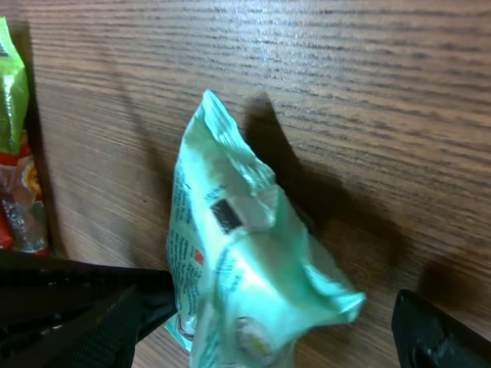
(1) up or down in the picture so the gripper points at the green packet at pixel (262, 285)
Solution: I'd say up.
